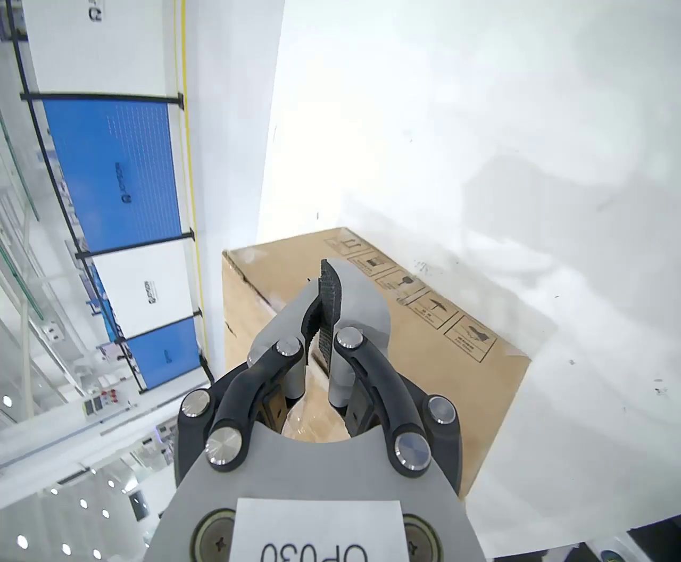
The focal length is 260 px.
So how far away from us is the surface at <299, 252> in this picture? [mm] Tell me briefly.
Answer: The estimated depth of the surface at <299, 252> from the camera is 256 mm.
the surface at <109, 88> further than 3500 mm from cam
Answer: no
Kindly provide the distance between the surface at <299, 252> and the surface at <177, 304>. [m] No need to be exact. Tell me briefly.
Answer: The distance separating the surface at <299, 252> and the surface at <177, 304> is roughly 3.99 m.
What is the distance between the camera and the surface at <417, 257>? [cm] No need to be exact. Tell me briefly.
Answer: The surface at <417, 257> is at a depth of 27 cm.
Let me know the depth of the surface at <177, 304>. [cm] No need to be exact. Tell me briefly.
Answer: The surface at <177, 304> appears at a camera distance of 360 cm.
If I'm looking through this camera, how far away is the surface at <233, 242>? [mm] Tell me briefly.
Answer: Relative to the camera, the surface at <233, 242> sits at a depth of 2332 mm.
